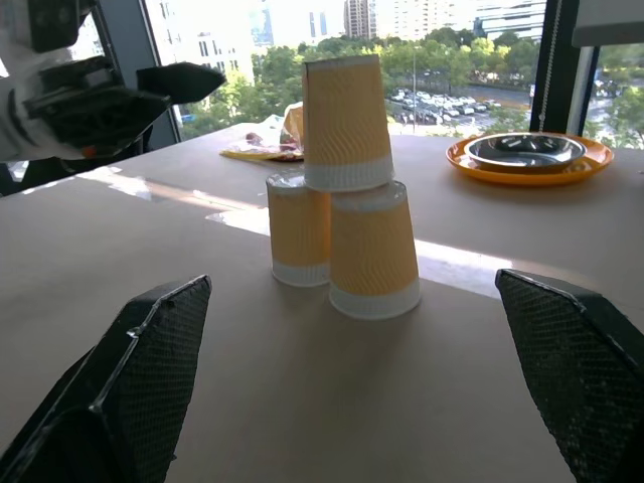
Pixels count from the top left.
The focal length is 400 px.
Query: Are the camera and the surface at (x=83, y=110) more than 0.5 m apart? Reply YES or NO.
Result: NO
Query: Depth check: is the surface at (x=145, y=239) in front of the surface at (x=334, y=330) from the camera's point of view? Reply YES or NO.
Result: NO
Query: Along the viewing direction, how far away is the surface at (x=165, y=371)?
Result: about 0.074 m
Query: Camera distance of the surface at (x=368, y=351)?
Result: about 0.259 m
Query: Say how far the surface at (x=145, y=239) is from the surface at (x=368, y=351).
Result: about 0.317 m
Query: Under 0.2 m from the camera, the surface at (x=293, y=246)? Reply YES or NO.
Result: NO
Query: Camera-to-surface at (x=343, y=213) range?
Result: about 0.283 m
